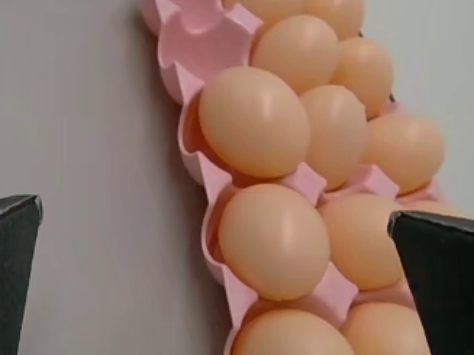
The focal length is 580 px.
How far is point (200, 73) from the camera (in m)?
0.259
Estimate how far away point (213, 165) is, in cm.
21.4
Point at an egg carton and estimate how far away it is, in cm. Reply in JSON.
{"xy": [206, 39], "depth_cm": 26.4}
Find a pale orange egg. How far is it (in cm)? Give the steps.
Location: (251, 113)
Edge pixels: (212, 80), (298, 166)
Size in the image = √((298 − 212)² + (166 − 80)²) = 122 px
Real size ≈ 4.8 cm
Depth = focal length × real size ÷ size in the image = 580 × 4.8 ÷ 122 = 22.8 cm
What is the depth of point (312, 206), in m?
0.212
